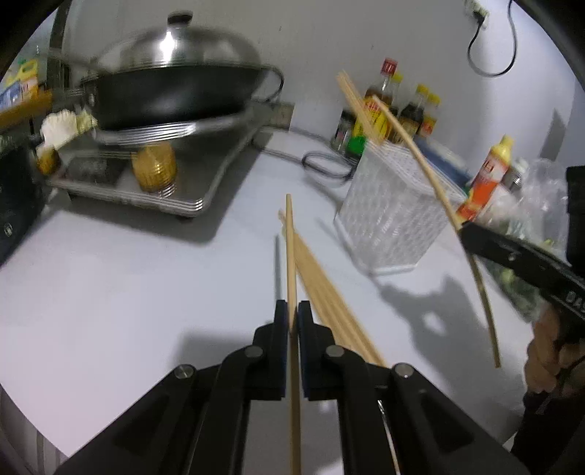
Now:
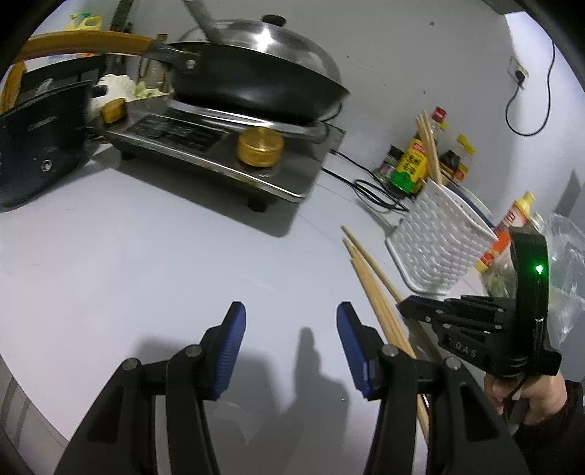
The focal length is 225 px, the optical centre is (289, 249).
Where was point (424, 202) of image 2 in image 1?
[363, 173]
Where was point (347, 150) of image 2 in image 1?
[300, 122]
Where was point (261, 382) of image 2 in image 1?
hidden
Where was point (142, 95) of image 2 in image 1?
[83, 125]
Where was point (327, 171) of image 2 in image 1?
[270, 154]
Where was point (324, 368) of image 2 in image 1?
hidden
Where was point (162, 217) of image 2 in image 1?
[103, 250]
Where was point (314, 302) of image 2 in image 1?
[240, 309]
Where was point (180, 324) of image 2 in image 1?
[121, 350]
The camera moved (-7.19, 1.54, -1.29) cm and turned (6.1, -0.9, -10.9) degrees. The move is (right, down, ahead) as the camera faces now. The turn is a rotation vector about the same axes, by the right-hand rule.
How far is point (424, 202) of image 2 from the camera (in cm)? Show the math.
In image 1: (363, 173)
Lens distortion: too large to triangulate
Estimated depth ≈ 24.1 cm
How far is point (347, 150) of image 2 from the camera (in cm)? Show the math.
In image 1: (300, 122)
Lens distortion: too large to triangulate
Estimated depth ≈ 58.6 cm
